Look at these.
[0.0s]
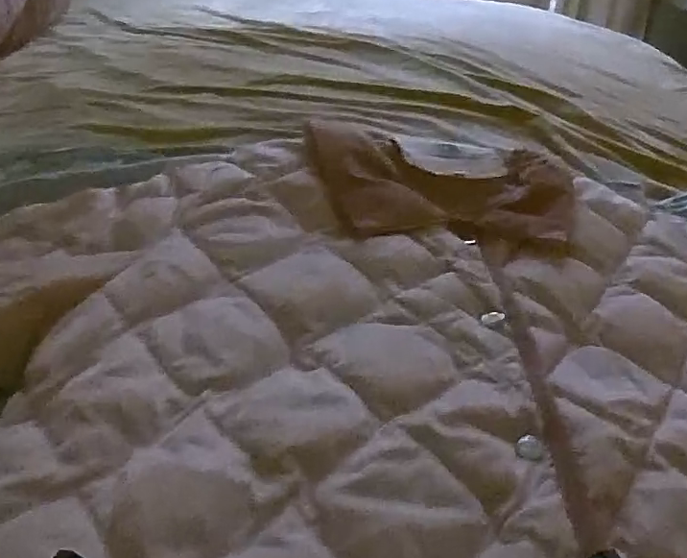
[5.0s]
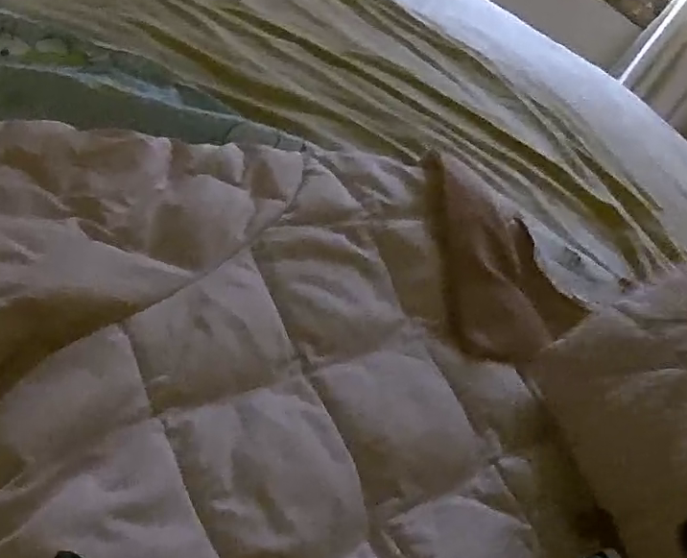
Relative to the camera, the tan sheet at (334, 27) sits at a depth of 69.3 centimeters.
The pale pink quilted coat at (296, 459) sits 22.1 centimeters from the camera.
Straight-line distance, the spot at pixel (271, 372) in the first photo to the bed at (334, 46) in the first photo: 77.4 centimeters.
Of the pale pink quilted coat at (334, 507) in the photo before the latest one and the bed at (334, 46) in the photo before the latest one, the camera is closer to the pale pink quilted coat.
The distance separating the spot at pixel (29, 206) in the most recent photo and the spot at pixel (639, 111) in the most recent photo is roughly 147.9 centimeters.
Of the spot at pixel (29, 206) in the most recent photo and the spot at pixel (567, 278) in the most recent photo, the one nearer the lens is the spot at pixel (29, 206) in the most recent photo.
